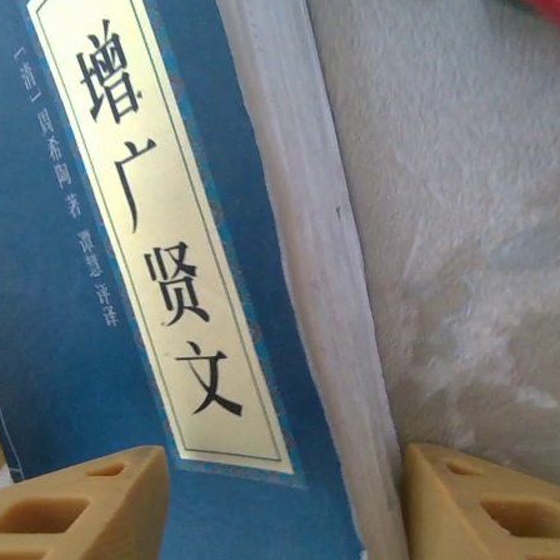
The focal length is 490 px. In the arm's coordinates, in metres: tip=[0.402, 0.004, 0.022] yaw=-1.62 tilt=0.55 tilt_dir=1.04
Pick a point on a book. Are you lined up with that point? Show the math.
Book: pixel (125, 165)
Where the gripper would land: (285, 468)
Offset right in the image ≈ -0.027 m
Offset up in the image ≈ 0.056 m
Image right, in the arm's axes = (cos(yaw), sin(yaw)) = (cos(-1.62), sin(-1.62)) = (-0.049, -0.999)
Image up, in the arm's axes = (-sin(yaw), cos(yaw)) = (0.999, -0.049)
Move = offset right × image right + offset up × image up = -0.027 × (-0.049, -0.999) + 0.056 × (0.999, -0.049) = (0.057, 0.024) m
New position = tip + move = (0.402, 0.004) + (0.057, 0.024) = (0.459, 0.028) m
Length of the move = √(0.057² + 0.024²) = 0.062 m
Lined up (within 0.02 m)? 0.062 ≥ 0.02, so no
